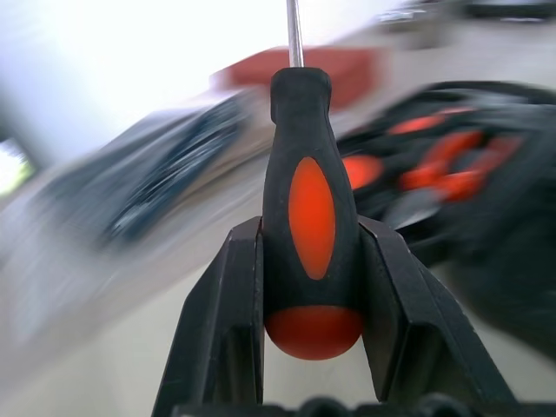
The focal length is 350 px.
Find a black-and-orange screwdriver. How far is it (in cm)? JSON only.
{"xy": [314, 321], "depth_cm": 7.0}
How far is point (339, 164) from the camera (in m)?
0.088
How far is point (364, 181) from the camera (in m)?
0.257
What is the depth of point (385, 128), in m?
0.324
